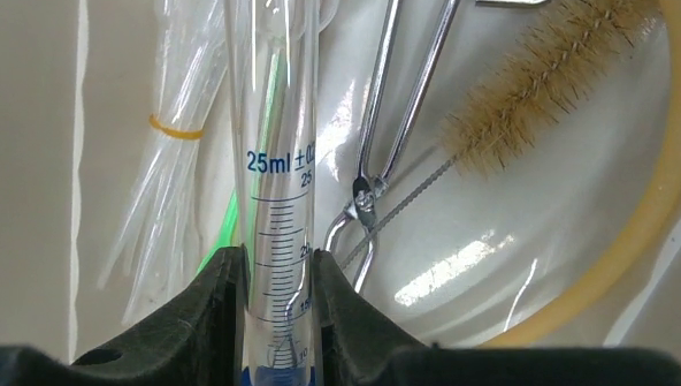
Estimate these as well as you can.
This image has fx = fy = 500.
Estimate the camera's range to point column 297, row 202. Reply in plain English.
Depth: 119 mm.
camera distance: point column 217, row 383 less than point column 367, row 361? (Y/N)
N
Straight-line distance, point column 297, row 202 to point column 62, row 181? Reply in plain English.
I'd say 102 mm.
